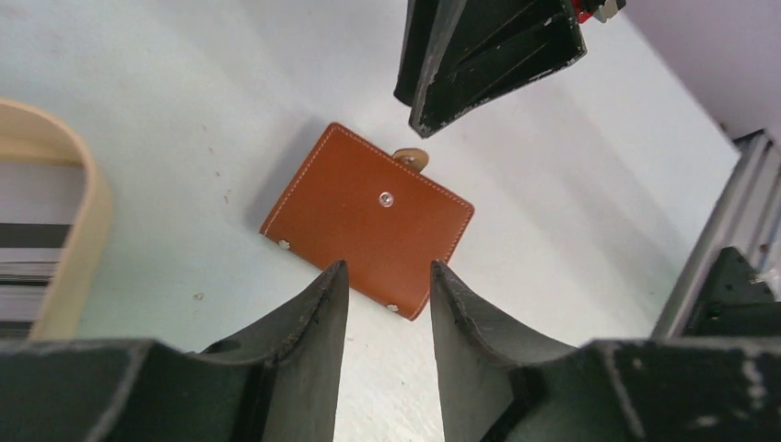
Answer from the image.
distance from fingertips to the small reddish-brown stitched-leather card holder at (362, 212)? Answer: Roughly 87 mm
